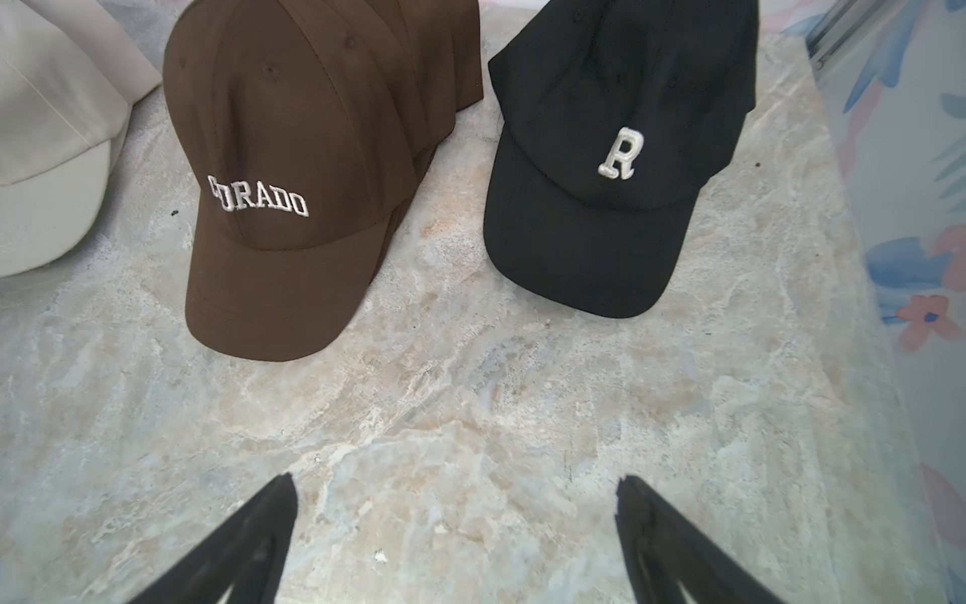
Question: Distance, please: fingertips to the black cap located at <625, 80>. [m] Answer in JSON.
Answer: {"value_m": 0.268}

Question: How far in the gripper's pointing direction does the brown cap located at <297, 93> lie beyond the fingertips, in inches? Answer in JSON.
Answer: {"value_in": 6.4}

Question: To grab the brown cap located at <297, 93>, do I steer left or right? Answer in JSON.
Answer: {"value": "left"}

